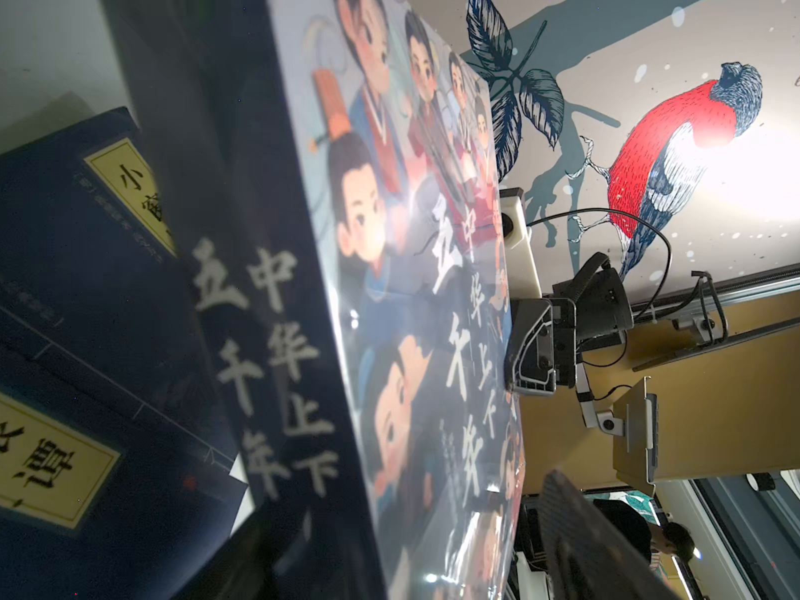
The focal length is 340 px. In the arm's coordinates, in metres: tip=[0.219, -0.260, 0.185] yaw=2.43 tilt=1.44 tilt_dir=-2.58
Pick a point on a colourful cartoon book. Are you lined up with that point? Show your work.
Colourful cartoon book: at (314, 113)
Where the gripper would land, going straight down: (61, 546)
Offset right in the picture ≈ -0.081 m (measured in the arm's xy plane; from this camera angle, the point appears right of the landing spot)
Offset up in the picture ≈ 0.030 m
Picture right, in the arm's axes = (cos(yaw), sin(yaw)) = (cos(2.43), sin(2.43)) = (-0.757, 0.653)
Picture up, in the arm's axes = (-sin(yaw), cos(yaw)) = (-0.653, -0.757)
Move = offset right * picture right + offset up * picture up = -0.081 * (-0.757, 0.653) + 0.030 * (-0.653, -0.757) = (0.042, -0.076) m
Goal = tip + move = (0.219, -0.260) + (0.042, -0.076) = (0.261, -0.336) m
Distance to move = sqrt(0.042^2 + (-0.076)^2) = 0.087 m
Lined up (within 0.02 m)? 0.087 >= 0.02, so no
